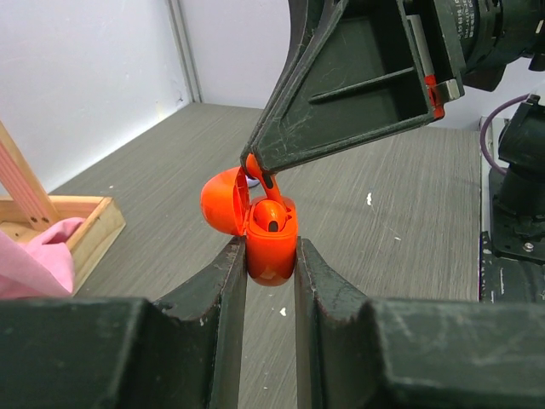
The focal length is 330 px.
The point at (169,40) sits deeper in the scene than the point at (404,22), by 71.5cm.
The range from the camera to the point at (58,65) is 63.1cm.
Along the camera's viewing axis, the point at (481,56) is 18.8cm out.
